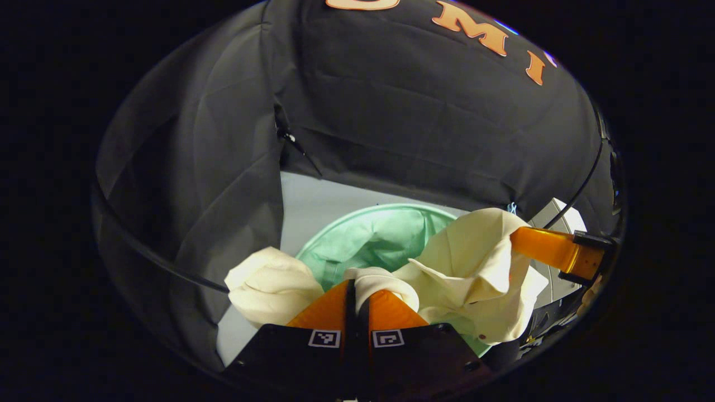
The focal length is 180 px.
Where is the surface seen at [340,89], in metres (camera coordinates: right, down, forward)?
(-0.070, -0.528, 0.592)

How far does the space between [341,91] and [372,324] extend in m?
0.796

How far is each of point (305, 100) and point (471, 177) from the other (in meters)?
0.951

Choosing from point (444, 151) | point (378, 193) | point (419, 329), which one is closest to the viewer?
point (419, 329)

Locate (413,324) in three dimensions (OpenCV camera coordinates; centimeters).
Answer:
(3.2, 8.0, 7.7)

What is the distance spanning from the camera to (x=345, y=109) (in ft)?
2.183

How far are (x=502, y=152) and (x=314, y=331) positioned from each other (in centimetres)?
105.6

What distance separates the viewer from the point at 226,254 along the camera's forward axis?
48.3 centimetres

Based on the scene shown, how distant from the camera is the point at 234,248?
51.9cm

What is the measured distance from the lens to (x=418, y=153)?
798mm

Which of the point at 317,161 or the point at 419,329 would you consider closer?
the point at 419,329

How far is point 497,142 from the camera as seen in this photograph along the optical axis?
63.9 cm

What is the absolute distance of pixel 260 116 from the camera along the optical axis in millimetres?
537

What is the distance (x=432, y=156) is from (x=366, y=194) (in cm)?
40.6

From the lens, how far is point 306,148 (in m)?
0.839

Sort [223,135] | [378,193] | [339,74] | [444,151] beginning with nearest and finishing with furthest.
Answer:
[223,135] < [339,74] < [444,151] < [378,193]

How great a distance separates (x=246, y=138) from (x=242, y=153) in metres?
0.065

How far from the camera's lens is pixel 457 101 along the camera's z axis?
0.551m

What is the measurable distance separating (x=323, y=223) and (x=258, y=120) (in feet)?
1.884

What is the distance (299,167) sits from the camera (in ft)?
2.996

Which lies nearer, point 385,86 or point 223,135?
point 223,135

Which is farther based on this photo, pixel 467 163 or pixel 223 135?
pixel 467 163

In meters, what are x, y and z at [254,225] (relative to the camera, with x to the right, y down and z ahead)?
(-0.399, 0.101, 0.605)
